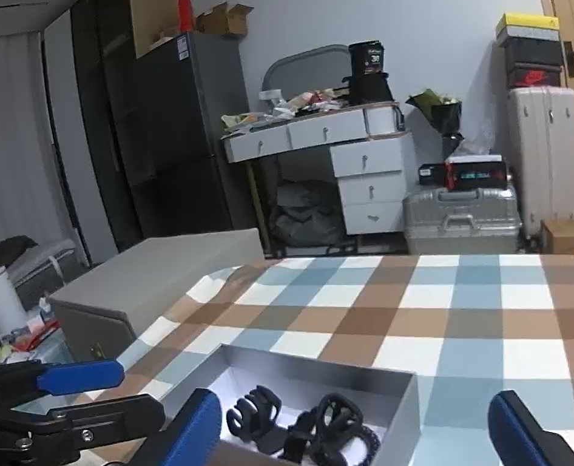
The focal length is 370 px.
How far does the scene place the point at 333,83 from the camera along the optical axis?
2050 mm

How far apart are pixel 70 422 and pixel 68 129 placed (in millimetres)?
3317

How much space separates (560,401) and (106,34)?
3.052 metres

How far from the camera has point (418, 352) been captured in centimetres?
34.2

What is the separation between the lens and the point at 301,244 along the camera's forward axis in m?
2.101

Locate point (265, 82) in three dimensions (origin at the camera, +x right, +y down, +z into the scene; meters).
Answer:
(-0.165, -0.952, 2.245)

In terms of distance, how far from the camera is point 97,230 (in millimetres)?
2940

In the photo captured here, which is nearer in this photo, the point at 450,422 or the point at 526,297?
the point at 450,422

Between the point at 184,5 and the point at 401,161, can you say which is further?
the point at 184,5

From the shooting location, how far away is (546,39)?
120.7 cm

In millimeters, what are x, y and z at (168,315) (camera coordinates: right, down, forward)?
(-194, 126, 572)

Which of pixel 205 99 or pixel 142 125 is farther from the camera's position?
pixel 142 125

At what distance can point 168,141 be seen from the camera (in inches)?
87.40

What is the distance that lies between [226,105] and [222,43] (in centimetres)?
42.9

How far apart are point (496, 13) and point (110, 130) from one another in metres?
2.601

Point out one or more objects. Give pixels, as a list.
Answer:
- black bead bracelet (346, 457)

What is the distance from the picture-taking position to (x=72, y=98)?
260.5 cm

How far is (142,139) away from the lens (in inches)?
93.64
